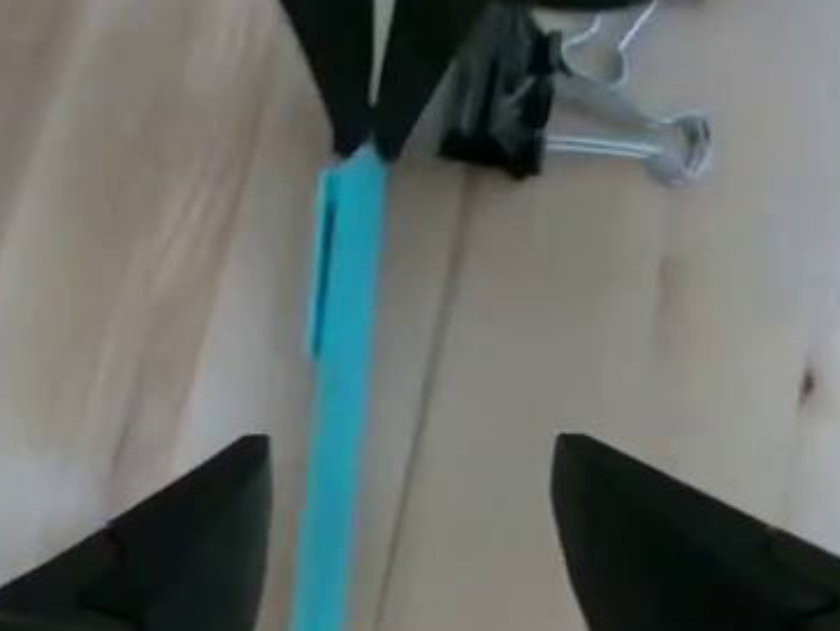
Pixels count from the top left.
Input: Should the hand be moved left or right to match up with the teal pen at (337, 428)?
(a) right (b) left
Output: b
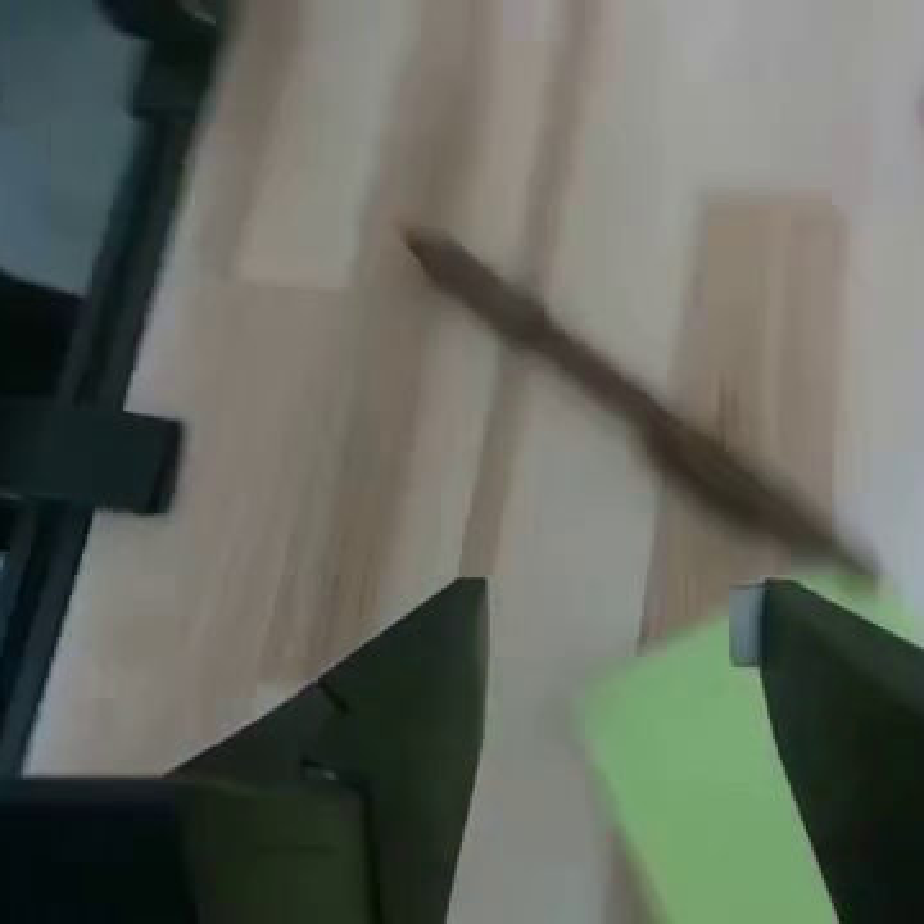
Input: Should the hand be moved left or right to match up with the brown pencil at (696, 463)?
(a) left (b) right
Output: b
